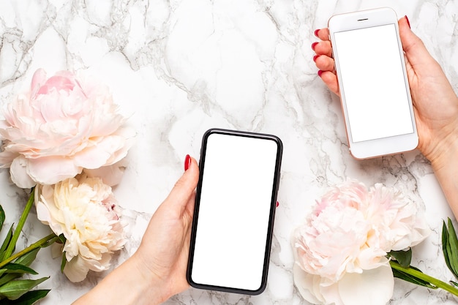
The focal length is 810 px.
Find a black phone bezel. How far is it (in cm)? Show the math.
Pixel: (271, 213)
Opposite edges: (225, 292), (246, 132)
Size in pixels = sqrt((246 - 225)^2 + (292 - 132)^2) = 161 px
Physical size: about 14.9 cm
Distance from the camera = focal length * physical size / size in pixels = 810 * 14.9 / 161 = 75.0 cm
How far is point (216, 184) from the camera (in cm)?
74.9
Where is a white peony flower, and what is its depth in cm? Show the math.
Pixel: (82, 222)
Opposite edges: (64, 180), (102, 270)
Size in pixels = sqrt((102 - 64)^2 + (270 - 180)^2) = 98 px
Physical size: about 9.0 cm
Distance from the camera = focal length * physical size / size in pixels = 810 * 9.0 / 98 = 74.4 cm
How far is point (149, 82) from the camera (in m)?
0.802
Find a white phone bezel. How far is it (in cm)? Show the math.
Pixel: (383, 142)
Opposite edges: (360, 12), (385, 153)
Size in pixels = sqrt((385 - 360)^2 + (153 - 12)^2) = 143 px
Physical size: about 14.0 cm
Distance from the camera = focal length * physical size / size in pixels = 810 * 14.0 / 143 = 79.3 cm
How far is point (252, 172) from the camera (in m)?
0.747
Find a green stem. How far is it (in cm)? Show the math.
Pixel: (20, 224)
Opposite edges: (6, 257), (34, 189)
Size in pixels = sqrt((34 - 6)^2 + (257 - 189)^2) = 74 px
Physical size: about 7.0 cm
Distance from the camera = focal length * physical size / size in pixels = 810 * 7.0 / 74 = 76.6 cm
